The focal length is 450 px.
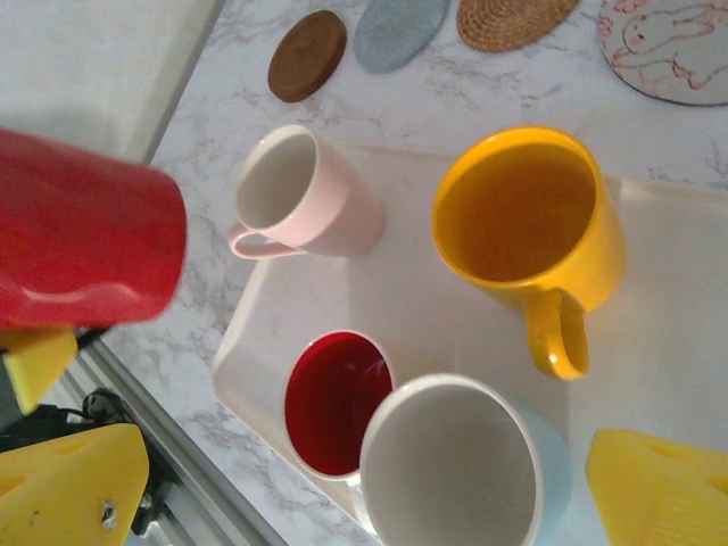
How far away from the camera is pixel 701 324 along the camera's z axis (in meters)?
0.233

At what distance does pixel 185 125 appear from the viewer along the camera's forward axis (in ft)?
2.095

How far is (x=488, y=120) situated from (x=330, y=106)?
0.604ft

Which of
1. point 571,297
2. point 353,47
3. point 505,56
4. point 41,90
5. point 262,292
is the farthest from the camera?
point 41,90

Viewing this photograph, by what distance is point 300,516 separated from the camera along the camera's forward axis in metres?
0.344

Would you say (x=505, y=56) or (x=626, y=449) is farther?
(x=505, y=56)

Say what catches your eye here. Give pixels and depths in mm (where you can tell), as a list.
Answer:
- red cup (80, 228): 182 mm
- pink cup (302, 193)

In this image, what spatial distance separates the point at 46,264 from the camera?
6.91 inches

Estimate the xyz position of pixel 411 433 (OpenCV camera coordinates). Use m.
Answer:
(0.024, 0.079, 0.226)

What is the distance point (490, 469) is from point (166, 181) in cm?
24.3

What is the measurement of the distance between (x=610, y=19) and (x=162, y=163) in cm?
57.6

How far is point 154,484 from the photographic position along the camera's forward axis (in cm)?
44.8

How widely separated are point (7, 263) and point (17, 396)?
7.6 cm

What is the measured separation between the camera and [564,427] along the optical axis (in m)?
0.255

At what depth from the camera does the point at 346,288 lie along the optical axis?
38.0 cm

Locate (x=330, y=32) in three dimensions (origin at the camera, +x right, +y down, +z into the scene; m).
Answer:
(-0.036, -0.266, 0.485)

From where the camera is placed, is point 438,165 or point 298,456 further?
point 438,165

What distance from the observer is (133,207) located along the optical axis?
200mm
